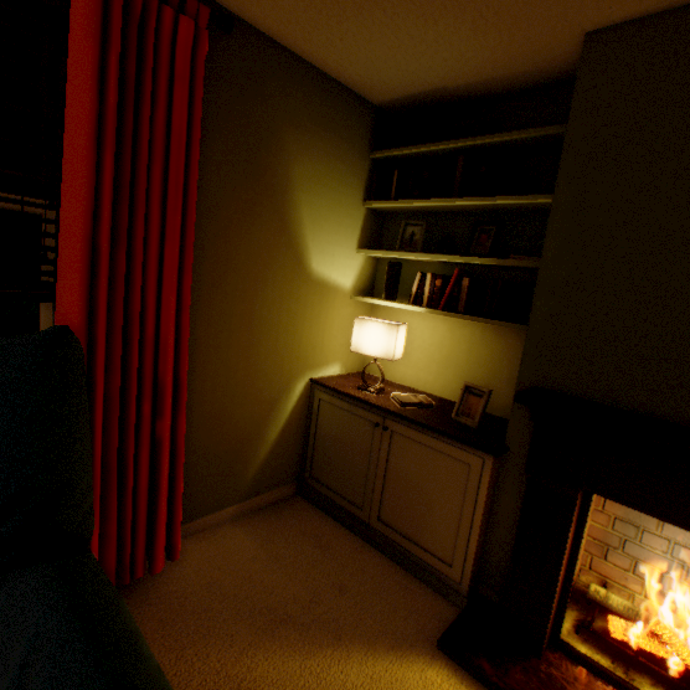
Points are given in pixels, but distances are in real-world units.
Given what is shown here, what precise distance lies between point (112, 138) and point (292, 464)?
199 centimetres

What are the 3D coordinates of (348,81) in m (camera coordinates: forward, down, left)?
(2.15, -1.47, -0.02)

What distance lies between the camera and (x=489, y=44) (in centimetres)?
168

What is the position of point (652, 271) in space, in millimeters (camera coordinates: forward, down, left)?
(1459, -270, -1111)

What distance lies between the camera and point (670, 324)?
56.5 inches

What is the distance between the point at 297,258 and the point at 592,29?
1600 mm

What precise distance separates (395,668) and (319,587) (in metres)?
0.46

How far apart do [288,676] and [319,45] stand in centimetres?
264

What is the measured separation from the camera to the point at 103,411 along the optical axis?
146 cm

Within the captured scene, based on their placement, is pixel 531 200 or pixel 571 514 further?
pixel 531 200

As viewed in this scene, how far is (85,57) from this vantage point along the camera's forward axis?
120cm

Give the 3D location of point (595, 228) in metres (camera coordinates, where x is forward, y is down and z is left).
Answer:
(1.57, -0.46, -0.98)

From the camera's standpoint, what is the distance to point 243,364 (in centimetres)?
211

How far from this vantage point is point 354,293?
104 inches

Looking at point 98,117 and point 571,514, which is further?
point 571,514

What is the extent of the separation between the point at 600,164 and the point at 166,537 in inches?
94.4

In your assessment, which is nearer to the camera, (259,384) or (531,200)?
(531,200)

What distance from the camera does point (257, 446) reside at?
7.58ft

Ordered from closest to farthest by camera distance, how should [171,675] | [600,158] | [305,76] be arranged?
[171,675] < [600,158] < [305,76]

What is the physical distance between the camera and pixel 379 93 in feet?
7.39

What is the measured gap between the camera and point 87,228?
1277mm

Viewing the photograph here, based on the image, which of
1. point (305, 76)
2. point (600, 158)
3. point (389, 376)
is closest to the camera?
point (600, 158)

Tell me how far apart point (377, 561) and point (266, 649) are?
73 cm
